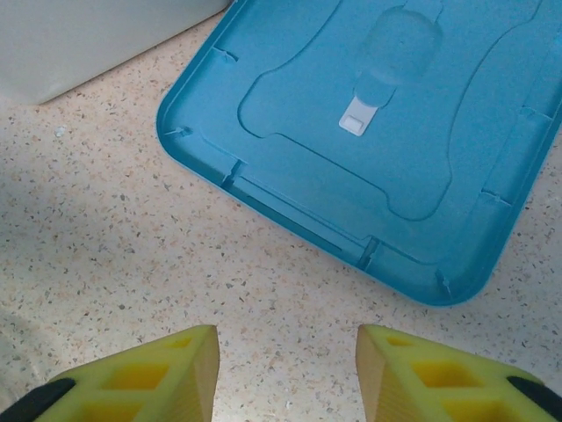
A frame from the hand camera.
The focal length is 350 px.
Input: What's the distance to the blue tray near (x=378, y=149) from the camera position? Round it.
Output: around 24 cm
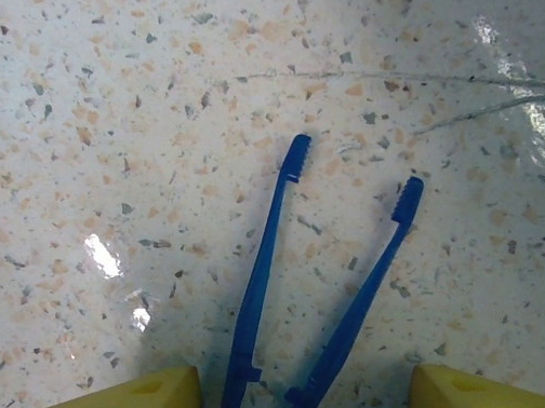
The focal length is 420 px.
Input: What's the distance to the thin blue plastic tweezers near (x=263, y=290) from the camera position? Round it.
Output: around 9 cm
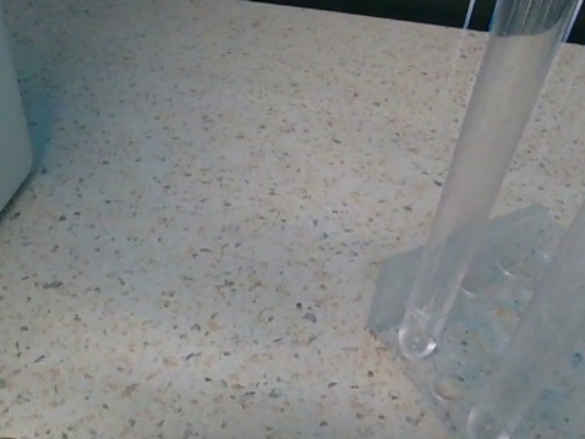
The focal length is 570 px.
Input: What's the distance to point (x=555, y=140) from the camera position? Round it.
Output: around 31 cm
